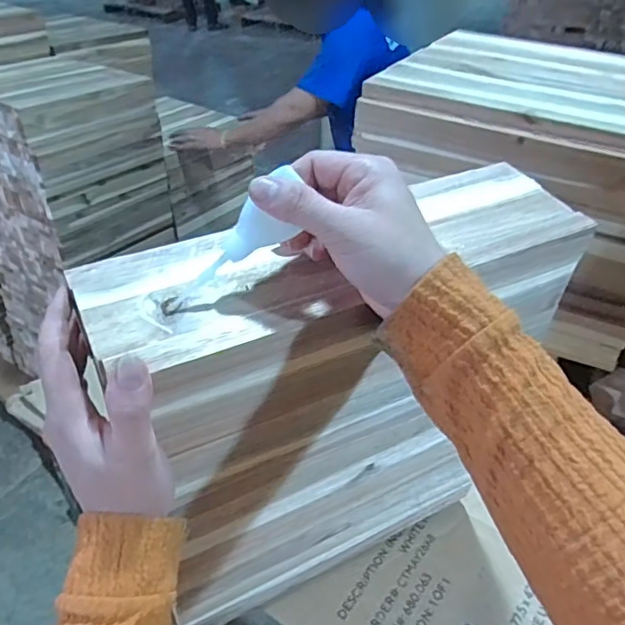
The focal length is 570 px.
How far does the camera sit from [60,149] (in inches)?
50.77

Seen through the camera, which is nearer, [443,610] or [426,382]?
[426,382]

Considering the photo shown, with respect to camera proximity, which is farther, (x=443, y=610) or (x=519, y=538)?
(x=443, y=610)

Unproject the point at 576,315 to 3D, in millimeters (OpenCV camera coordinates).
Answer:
(345, 4, 749)

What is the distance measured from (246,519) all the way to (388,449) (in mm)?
131

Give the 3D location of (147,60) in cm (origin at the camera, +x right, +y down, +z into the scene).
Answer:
(-53.3, -81.3, 185.0)

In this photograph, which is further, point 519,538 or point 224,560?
point 224,560

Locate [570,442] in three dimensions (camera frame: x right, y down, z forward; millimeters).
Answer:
(121, 61, 269)

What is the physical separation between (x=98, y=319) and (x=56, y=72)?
1339 mm

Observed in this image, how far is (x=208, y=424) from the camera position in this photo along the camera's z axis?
0.344 metres

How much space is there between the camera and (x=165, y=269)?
35.2cm

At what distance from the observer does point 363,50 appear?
1.447m

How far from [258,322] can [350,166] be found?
0.101 meters

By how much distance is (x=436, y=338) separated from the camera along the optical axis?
295 mm

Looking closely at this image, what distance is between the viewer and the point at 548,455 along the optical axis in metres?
0.269

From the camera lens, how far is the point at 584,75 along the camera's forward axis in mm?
755

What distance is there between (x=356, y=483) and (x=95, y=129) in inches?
45.76

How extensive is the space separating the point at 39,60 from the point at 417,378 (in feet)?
5.106

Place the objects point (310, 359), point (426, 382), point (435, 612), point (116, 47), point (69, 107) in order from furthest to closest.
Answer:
1. point (116, 47)
2. point (69, 107)
3. point (435, 612)
4. point (310, 359)
5. point (426, 382)

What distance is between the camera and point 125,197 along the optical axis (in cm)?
147.5

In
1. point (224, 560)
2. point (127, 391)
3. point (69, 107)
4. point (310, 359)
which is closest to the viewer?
point (127, 391)

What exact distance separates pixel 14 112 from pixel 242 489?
1.099 metres

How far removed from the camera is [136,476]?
29.8cm
